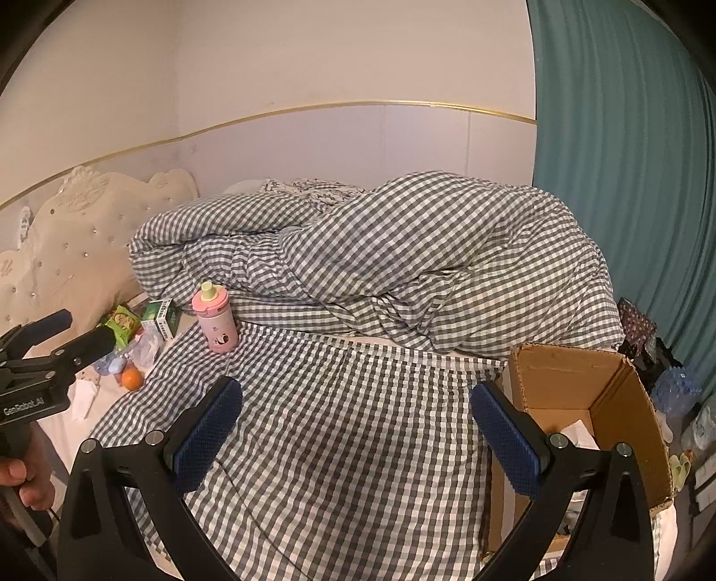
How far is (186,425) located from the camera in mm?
72

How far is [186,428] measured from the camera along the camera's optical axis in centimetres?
7.1

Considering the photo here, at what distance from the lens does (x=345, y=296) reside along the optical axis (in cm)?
55.8

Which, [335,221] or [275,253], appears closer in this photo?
[335,221]

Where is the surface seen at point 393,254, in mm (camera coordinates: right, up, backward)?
(63, 82, -488)

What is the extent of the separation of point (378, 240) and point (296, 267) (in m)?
0.173

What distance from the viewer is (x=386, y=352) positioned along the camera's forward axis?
554mm

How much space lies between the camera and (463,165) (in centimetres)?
109.6

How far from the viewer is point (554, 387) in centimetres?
35.1

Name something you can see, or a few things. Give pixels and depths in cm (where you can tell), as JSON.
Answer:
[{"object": "cardboard box", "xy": [573, 375], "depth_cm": 32.7}, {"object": "teal curtain", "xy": [626, 178]}, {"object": "pink bottle", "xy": [218, 322], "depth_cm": 52.8}]

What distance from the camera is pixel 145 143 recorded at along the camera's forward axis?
3.553 ft

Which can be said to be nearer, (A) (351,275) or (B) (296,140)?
(A) (351,275)

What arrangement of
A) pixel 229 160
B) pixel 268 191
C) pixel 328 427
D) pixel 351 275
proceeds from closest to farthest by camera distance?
1. pixel 328 427
2. pixel 351 275
3. pixel 268 191
4. pixel 229 160

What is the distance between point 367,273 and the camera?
1.743 feet

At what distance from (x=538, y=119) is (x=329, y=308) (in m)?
1.278

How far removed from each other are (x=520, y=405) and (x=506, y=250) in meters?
0.326

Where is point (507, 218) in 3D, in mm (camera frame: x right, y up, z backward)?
(295, 160, -471)

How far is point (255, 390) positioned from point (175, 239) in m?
0.454
